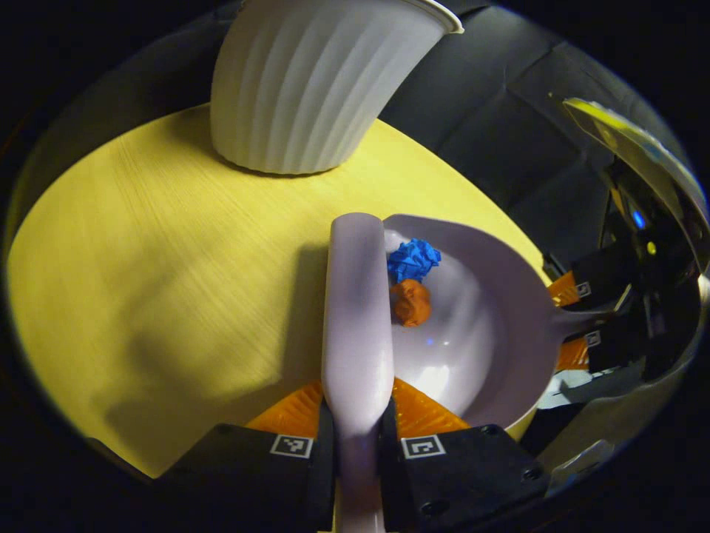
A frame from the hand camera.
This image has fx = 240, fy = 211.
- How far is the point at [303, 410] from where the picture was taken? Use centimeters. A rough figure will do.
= 10
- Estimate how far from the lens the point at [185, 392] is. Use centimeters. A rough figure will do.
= 12
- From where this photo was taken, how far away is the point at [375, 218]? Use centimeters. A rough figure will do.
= 16
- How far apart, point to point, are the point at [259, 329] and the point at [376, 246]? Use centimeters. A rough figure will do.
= 11
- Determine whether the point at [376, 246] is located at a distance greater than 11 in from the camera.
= No
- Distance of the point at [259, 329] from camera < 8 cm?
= No
